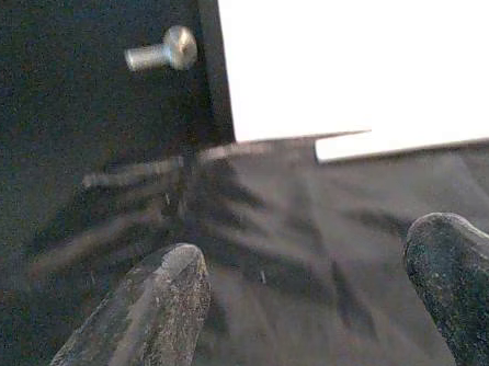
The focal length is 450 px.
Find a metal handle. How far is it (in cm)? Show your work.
Location: (177, 53)
Edge pixels: (131, 48), (196, 47)
Apparent span = sqrt((196 - 131)^2 + (48 - 47)^2) = 65 px
Physical span: about 11.4 cm
Distance from the camera = focal length * physical span / apparent span = 450 * 11.4 / 65 = 78.9 cm
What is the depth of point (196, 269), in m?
0.10
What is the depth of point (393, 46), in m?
0.70
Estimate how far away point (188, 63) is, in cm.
78.9
